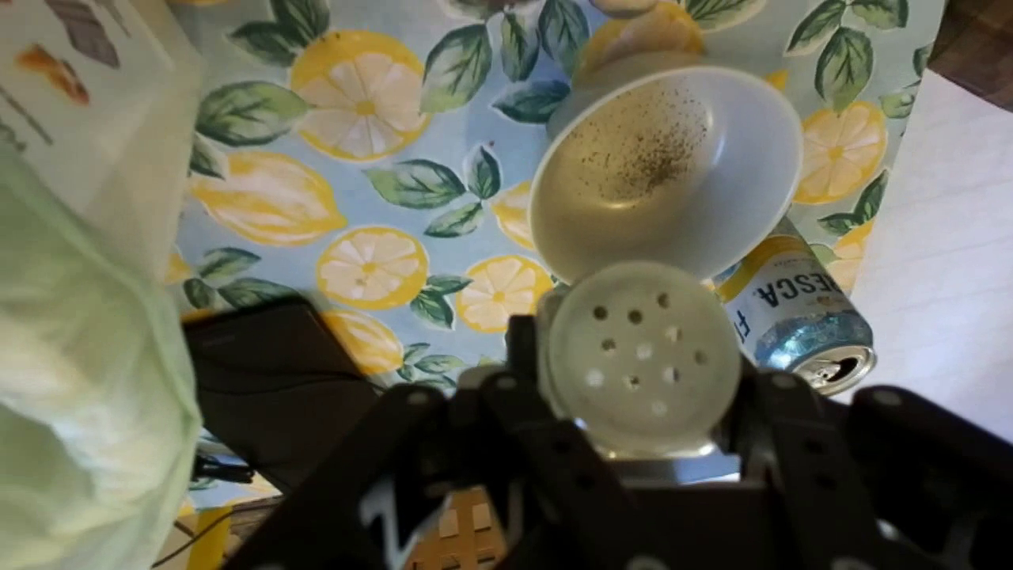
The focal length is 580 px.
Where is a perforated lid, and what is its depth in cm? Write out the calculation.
Pixel: (642, 361)
Edges: (633, 456), (653, 263)
Size in the image = sqrt((653 - 633)^2 + (456 - 263)^2) = 194 px
True size: about 4.6 cm
Depth = focal length * true size / size in the image = 580 * 4.6 / 194 = 13.8 cm
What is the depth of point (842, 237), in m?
0.429
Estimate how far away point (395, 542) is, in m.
0.101
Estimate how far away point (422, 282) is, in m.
0.413
